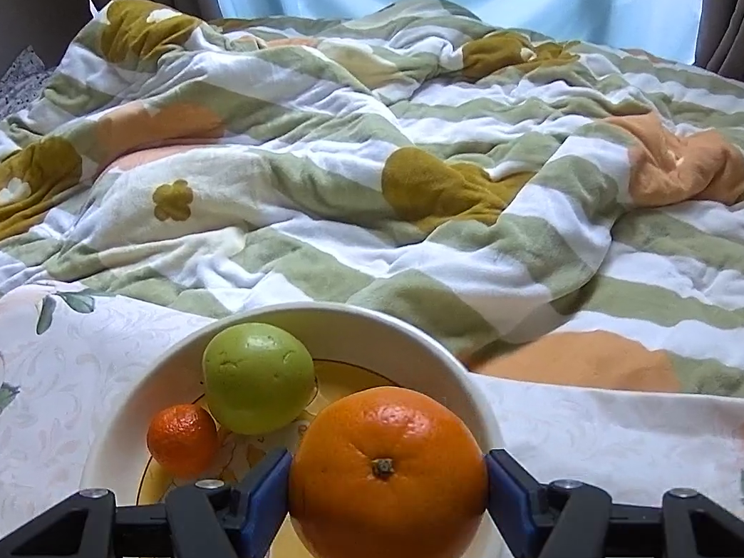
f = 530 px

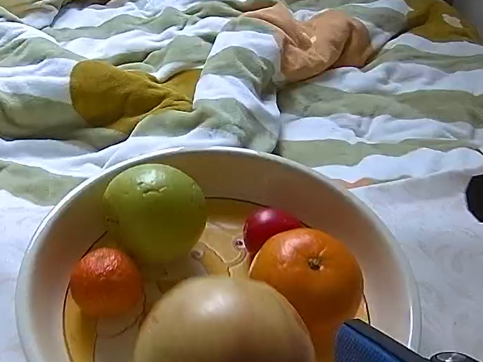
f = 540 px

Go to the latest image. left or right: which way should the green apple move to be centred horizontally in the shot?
Right.
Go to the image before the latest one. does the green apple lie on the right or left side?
Left.
